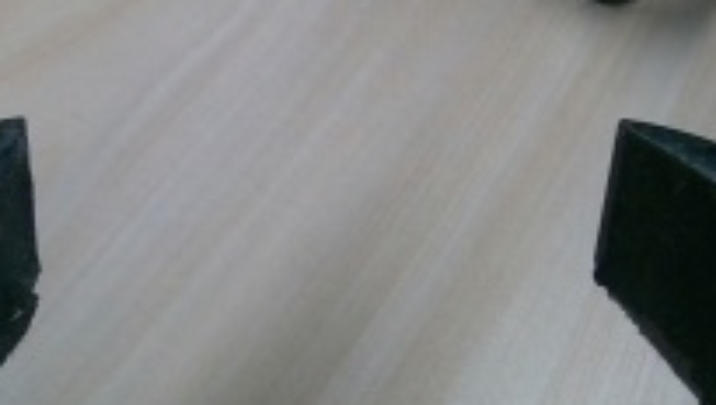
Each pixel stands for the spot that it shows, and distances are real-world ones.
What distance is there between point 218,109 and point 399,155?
5.1 cm

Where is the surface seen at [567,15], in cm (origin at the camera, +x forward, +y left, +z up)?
(24.8, -6.6, 6.0)

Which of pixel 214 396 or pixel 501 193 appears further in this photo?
pixel 501 193

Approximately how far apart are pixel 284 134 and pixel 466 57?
0.064 m

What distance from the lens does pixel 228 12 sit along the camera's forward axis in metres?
0.221

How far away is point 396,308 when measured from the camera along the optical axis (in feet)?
0.615

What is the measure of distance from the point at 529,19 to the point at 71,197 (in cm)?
15.1

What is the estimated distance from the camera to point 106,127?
0.638 ft

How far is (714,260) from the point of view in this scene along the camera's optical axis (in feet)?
0.281

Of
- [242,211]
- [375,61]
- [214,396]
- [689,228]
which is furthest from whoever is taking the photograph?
[375,61]

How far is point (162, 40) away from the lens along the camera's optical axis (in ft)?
0.696

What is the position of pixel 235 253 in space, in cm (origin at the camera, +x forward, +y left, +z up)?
(18.5, 3.0, -1.2)

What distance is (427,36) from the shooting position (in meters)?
0.232

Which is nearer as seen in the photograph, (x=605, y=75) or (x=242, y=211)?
(x=242, y=211)

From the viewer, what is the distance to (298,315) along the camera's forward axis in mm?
182

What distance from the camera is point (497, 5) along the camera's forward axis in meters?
0.245

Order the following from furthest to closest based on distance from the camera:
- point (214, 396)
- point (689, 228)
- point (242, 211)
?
point (242, 211)
point (214, 396)
point (689, 228)

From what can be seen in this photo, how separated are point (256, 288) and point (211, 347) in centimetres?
1.8

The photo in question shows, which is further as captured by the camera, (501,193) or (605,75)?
(605,75)

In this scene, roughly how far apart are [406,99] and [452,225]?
4.0cm

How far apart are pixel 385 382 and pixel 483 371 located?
0.076ft

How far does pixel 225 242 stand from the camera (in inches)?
7.33

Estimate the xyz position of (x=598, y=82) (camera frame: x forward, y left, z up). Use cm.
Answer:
(23.6, -7.1, 3.7)
